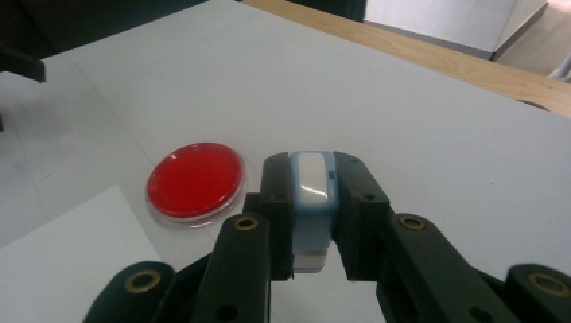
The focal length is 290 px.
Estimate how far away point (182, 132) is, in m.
0.296
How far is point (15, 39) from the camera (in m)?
0.908
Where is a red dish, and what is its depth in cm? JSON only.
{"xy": [197, 179], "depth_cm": 23.3}
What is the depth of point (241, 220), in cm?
7.1
